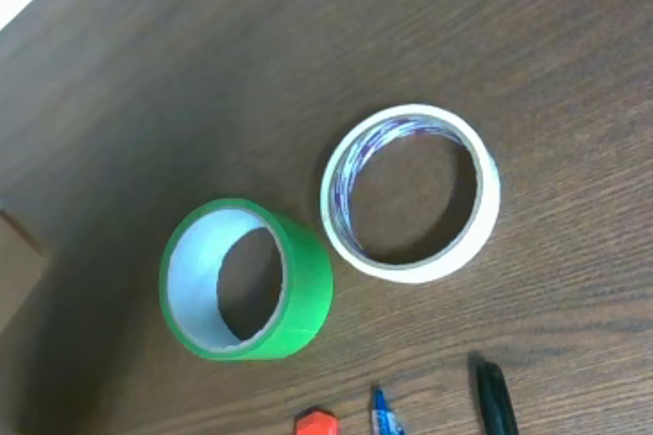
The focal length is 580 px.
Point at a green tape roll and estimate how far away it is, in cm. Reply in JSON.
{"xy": [217, 224], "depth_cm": 34.3}
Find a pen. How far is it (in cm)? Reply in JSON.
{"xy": [387, 428], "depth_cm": 31.0}
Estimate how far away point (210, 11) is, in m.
0.407
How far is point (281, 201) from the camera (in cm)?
36.4
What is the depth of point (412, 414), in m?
0.311
